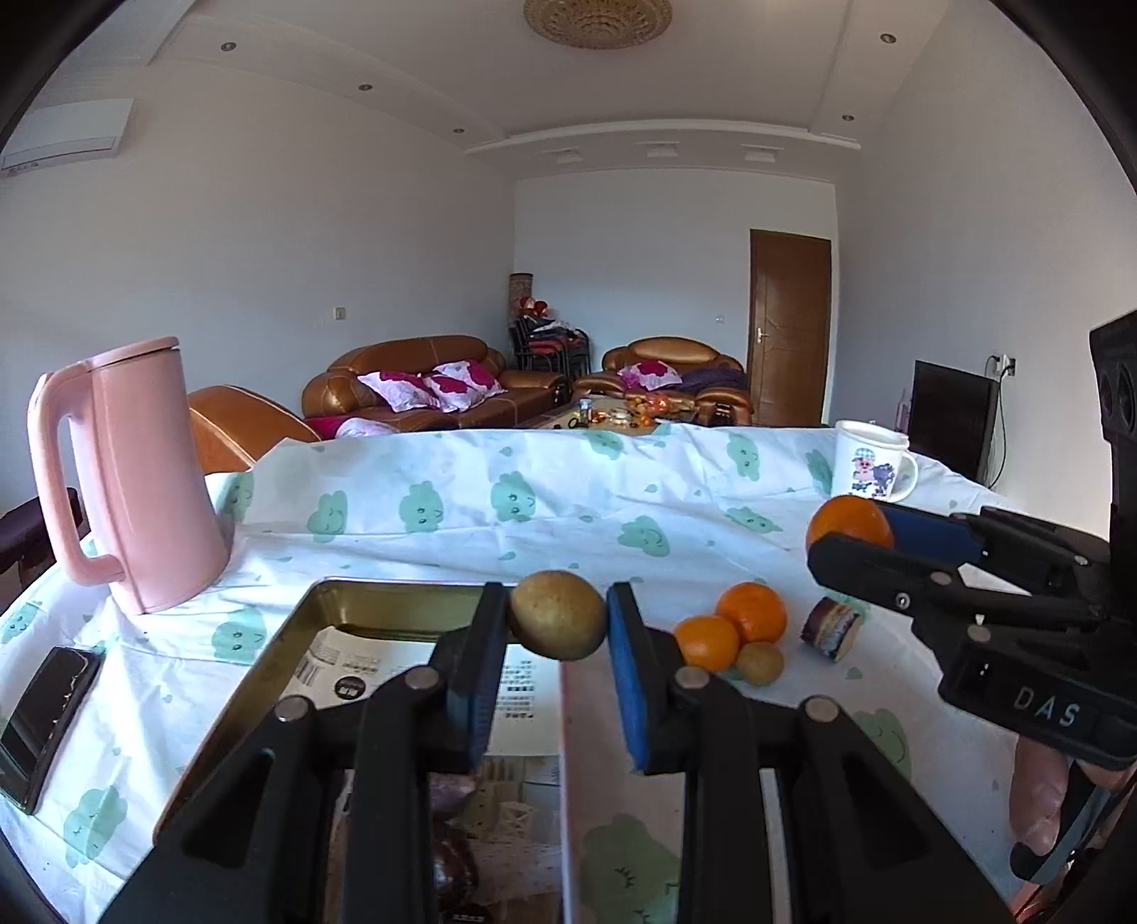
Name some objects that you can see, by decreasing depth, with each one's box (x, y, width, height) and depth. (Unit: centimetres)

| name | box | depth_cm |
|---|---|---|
| brown wooden door | [748, 230, 83, 196] | 381.2 |
| brown leather sofa | [573, 336, 181, 90] | 378.3 |
| pink floral pillow | [618, 360, 64, 31] | 352.2 |
| pink floral pillow | [433, 360, 72, 37] | 315.4 |
| pink floral pillow | [424, 372, 61, 41] | 273.1 |
| pink floral pillow | [359, 372, 81, 40] | 237.9 |
| brown leather sofa | [301, 335, 267, 96] | 229.1 |
| brown leather sofa | [188, 385, 132, 89] | 99.1 |
| white mug | [831, 421, 87, 80] | 38.9 |
| gold metal tray | [154, 579, 329, 258] | 24.5 |

